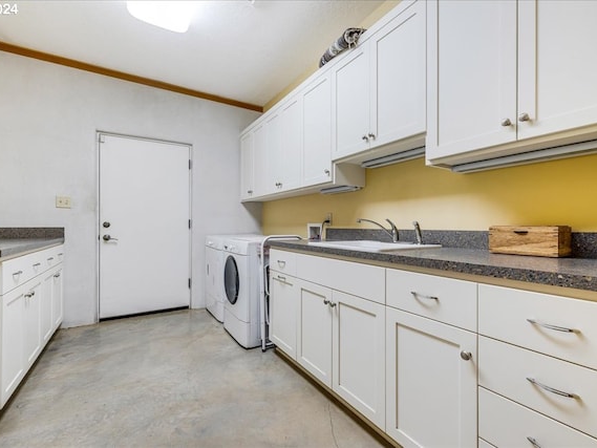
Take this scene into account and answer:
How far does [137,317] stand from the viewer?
10.5 feet

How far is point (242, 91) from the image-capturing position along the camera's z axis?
138 inches

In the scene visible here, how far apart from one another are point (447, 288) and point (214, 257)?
8.37ft

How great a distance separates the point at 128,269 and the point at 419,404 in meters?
3.06

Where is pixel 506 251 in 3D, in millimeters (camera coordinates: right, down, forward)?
(904, 118, 1256)

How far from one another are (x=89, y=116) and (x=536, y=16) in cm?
354

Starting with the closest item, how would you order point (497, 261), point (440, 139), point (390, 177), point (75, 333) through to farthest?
point (497, 261), point (440, 139), point (390, 177), point (75, 333)

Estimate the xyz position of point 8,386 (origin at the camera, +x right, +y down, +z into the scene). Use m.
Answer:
(-1.50, 0.84, 1.56)

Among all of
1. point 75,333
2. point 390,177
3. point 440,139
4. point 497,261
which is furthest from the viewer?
point 75,333

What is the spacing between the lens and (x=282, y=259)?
2.09 metres

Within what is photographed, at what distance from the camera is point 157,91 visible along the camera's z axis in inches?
130

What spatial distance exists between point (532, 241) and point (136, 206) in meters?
3.38

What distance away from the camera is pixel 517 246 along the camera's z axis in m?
1.22

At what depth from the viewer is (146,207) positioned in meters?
3.25

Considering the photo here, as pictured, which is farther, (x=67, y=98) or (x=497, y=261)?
(x=67, y=98)

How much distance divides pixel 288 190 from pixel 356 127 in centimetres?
101

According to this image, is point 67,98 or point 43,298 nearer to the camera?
point 43,298

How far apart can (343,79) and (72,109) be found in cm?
269

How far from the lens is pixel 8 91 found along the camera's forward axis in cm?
269

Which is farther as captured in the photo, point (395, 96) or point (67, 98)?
point (67, 98)

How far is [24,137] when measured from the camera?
2740 millimetres

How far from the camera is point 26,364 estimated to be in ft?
5.97

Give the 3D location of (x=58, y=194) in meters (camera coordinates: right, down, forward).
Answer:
(-2.28, -0.28, 2.86)
